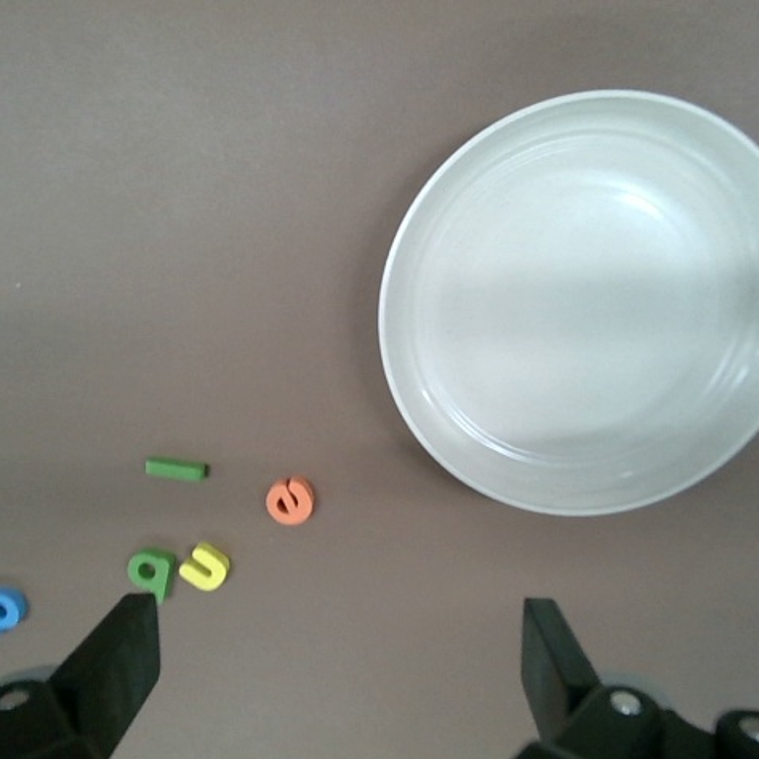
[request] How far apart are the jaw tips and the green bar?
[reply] The green bar lies roughly 21.2 centimeters from the fingertips.
